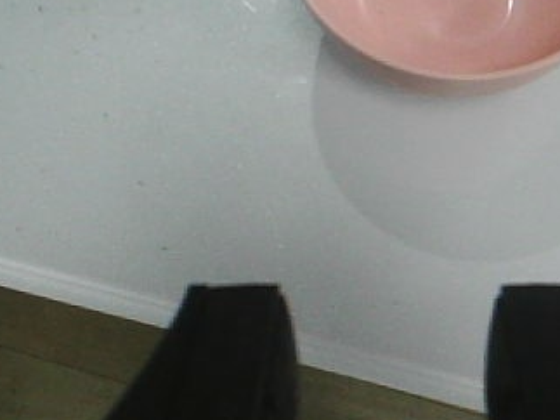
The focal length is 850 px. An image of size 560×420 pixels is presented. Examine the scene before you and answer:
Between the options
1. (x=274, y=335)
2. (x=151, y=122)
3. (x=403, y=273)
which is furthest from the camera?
(x=151, y=122)

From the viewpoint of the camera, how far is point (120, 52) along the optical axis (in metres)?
0.368

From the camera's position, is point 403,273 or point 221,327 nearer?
point 221,327

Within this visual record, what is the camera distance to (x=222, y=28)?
368mm

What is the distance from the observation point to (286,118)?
0.350m

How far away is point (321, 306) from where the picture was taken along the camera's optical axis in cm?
32.1

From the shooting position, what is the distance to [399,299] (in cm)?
31.9

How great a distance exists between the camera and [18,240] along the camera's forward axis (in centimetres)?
34.2

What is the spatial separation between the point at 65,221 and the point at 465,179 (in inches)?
6.16

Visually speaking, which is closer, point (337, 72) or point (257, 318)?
point (257, 318)

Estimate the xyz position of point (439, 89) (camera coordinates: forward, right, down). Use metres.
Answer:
(0.306, 0.058, -0.044)

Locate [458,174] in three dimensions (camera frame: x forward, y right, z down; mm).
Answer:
(334, 71, -14)

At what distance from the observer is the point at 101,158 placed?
1.150ft

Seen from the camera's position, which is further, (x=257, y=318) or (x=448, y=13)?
(x=448, y=13)

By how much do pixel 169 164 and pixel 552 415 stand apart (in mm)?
274

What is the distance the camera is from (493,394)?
0.103 metres

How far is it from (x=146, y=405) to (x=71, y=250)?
0.844 ft

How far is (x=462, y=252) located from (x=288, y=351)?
0.227 m

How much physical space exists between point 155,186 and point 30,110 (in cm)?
6.4

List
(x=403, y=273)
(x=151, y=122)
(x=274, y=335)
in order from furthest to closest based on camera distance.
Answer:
1. (x=151, y=122)
2. (x=403, y=273)
3. (x=274, y=335)

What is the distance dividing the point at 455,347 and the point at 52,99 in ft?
0.625

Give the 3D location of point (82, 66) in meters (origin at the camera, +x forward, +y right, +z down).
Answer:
(0.367, -0.083, -0.061)

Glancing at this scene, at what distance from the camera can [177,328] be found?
101 mm
